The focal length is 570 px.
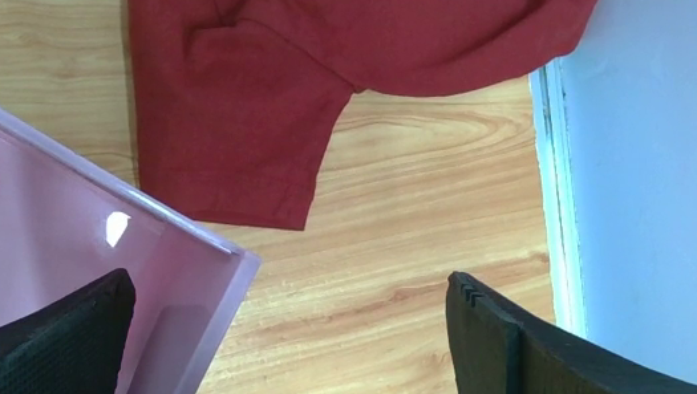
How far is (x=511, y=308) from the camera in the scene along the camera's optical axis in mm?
118

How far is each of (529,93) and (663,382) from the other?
0.41 metres

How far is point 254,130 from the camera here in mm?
343

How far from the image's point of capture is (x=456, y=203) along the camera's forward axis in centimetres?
43.2

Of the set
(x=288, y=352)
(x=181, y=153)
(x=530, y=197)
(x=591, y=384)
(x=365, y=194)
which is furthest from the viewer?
(x=530, y=197)

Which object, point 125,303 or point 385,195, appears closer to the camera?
point 125,303

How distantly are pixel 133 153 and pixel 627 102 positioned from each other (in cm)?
39.9

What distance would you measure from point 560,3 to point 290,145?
254mm

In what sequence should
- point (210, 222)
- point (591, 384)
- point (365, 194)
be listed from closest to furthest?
point (591, 384) < point (210, 222) < point (365, 194)

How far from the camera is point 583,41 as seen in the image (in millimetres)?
520

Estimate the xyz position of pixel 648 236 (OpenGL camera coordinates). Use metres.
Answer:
(0.253, -0.034, -0.495)

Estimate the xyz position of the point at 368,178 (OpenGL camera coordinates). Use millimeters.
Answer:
(13, 13, -398)

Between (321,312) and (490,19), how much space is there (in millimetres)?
251

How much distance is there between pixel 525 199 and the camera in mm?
463

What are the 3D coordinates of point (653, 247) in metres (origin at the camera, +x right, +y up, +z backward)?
(0.256, -0.043, -0.494)

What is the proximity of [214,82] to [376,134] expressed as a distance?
0.409 feet

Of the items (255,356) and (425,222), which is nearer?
(255,356)

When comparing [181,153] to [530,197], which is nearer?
[181,153]

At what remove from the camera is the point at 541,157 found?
473 millimetres

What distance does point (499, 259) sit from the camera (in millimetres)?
452

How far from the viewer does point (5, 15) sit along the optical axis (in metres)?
0.29

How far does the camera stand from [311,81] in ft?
1.17

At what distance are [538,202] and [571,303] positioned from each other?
4.22 inches
